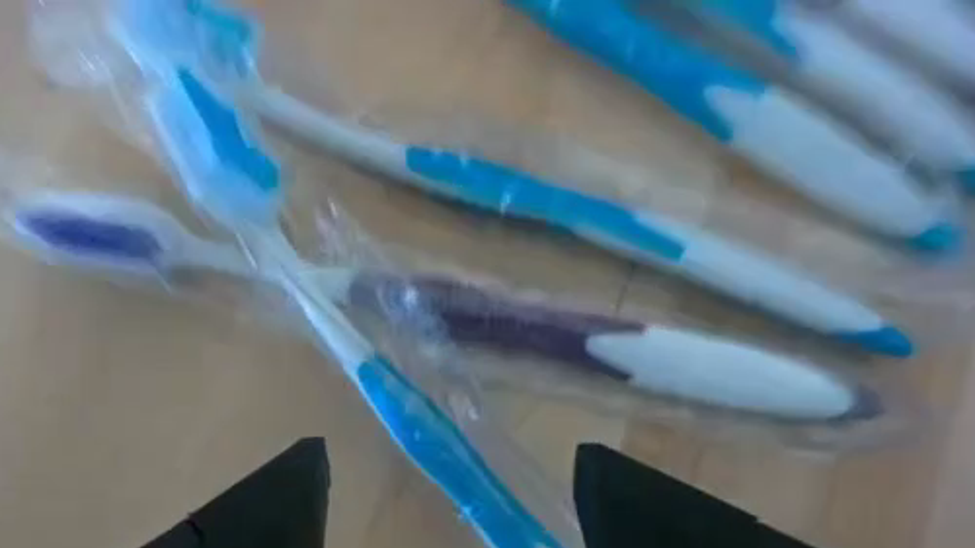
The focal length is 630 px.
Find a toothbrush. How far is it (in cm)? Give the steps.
Location: (843, 69)
Edges: (839, 104), (873, 52)
Size in the image = √((873 − 839)² + (104 − 52)²) = 62 px
Real size ≈ 1.5 cm
Depth = focal length × real size ÷ size in the image = 630 × 1.5 ÷ 62 = 15.2 cm
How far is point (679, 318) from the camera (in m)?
0.146
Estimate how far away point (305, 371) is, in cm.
13.8
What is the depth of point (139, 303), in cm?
13.4
